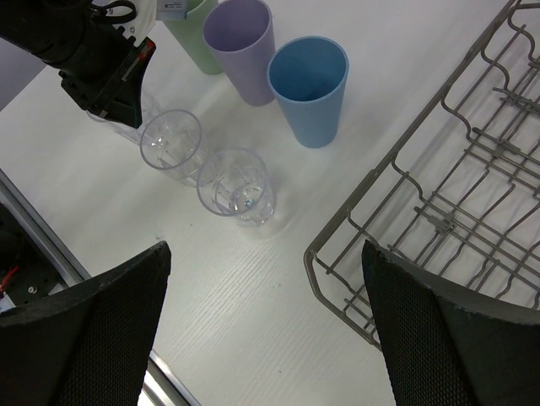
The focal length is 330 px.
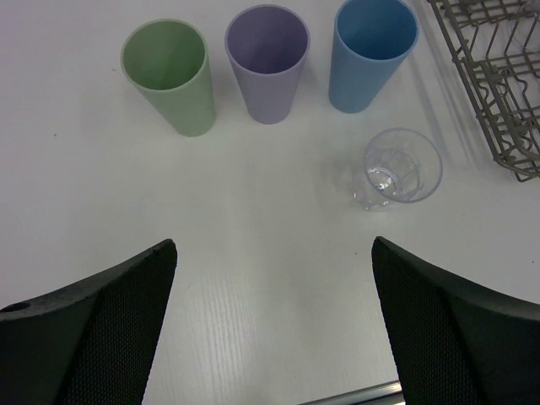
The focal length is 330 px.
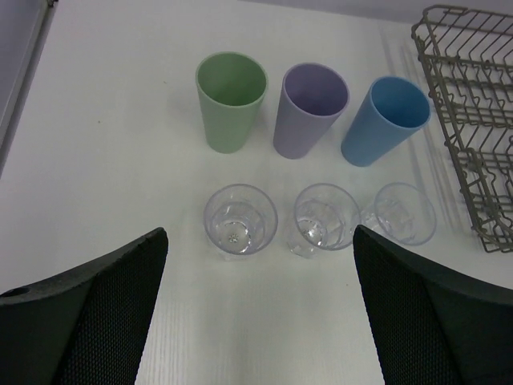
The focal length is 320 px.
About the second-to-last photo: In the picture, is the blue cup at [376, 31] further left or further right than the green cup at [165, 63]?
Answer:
right
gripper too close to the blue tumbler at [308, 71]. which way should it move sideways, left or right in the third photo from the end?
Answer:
left
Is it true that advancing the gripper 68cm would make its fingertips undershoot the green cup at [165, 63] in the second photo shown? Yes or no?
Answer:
no
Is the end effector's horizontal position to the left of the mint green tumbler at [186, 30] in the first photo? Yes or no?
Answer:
no
